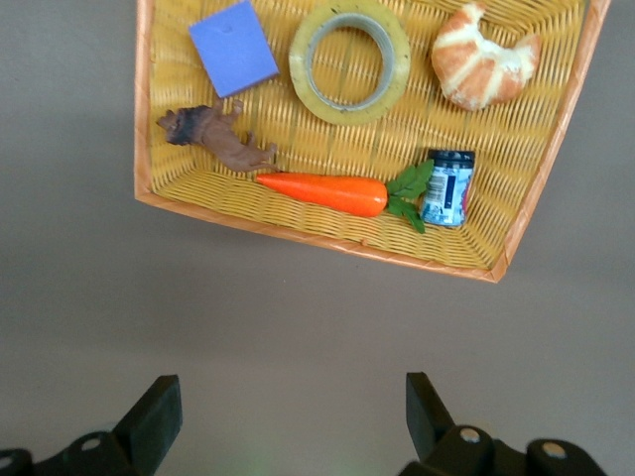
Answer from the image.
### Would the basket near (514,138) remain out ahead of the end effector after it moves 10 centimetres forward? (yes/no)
Yes

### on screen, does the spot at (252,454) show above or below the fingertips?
Below

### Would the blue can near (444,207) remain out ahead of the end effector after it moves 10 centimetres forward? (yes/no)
Yes

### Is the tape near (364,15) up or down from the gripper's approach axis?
Up

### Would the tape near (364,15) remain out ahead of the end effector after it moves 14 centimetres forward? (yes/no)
Yes

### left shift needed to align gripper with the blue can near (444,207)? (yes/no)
No

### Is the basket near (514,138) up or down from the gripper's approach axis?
Up

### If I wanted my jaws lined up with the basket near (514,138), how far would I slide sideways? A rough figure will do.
9 inches right

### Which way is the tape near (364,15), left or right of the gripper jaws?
Right

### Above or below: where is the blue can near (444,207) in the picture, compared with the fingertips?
Above

